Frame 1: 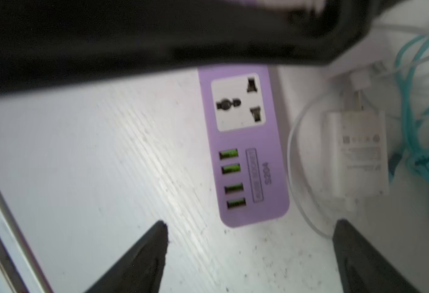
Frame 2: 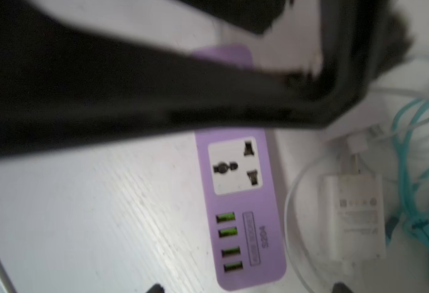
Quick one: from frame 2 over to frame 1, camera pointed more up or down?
Down.
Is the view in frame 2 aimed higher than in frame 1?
Yes.
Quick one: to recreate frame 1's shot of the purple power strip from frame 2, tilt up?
No.
